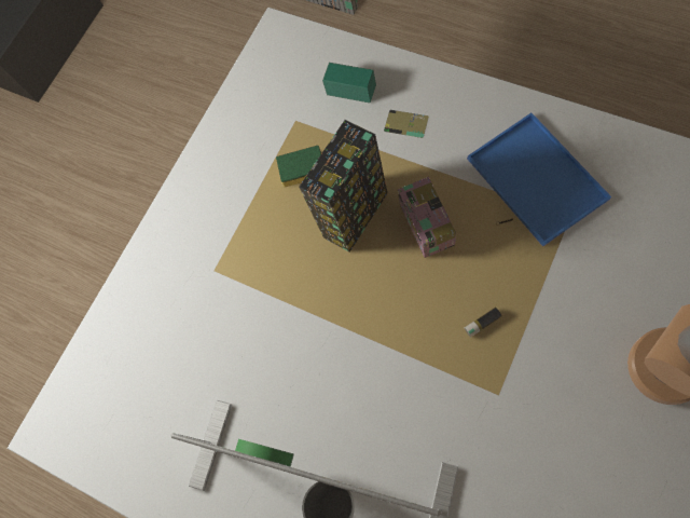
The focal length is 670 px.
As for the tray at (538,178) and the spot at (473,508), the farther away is the tray at (538,178).
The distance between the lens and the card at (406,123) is 1.4 m.
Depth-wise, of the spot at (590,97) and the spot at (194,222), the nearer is the spot at (194,222).
